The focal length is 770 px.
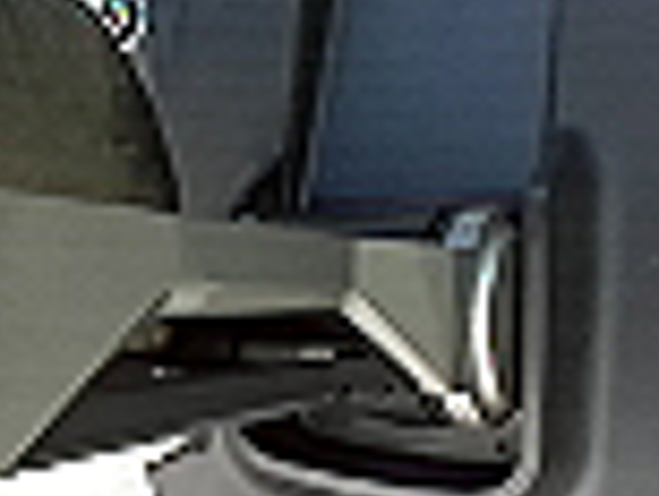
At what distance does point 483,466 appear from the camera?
0.44 m

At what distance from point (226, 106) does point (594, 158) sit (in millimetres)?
272

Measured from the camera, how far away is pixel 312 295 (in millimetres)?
300

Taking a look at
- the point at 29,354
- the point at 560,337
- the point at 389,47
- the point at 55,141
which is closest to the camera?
the point at 29,354

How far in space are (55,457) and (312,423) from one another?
31.3 centimetres

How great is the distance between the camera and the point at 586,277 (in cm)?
42.1

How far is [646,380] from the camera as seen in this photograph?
15.94 inches

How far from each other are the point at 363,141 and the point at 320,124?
4.0 centimetres

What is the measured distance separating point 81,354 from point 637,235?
0.32 metres

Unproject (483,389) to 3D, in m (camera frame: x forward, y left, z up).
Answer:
(0.391, -0.078, -0.072)

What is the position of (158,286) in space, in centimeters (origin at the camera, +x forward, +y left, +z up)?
(21.8, 4.9, -1.1)

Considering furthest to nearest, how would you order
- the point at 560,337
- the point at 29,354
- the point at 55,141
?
the point at 560,337 → the point at 55,141 → the point at 29,354

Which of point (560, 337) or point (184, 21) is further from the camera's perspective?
point (184, 21)

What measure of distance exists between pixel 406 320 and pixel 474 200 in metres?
0.13

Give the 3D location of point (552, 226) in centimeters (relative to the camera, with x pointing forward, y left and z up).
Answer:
(43.1, -12.2, 1.1)

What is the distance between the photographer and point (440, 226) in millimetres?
395

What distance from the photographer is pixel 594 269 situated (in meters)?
0.42

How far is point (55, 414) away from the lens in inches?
7.68

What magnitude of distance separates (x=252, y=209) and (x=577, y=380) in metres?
0.26

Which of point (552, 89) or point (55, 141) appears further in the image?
point (552, 89)

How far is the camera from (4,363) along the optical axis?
0.17 m

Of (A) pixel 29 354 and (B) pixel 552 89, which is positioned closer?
(A) pixel 29 354

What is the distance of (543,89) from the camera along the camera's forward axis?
0.45 metres
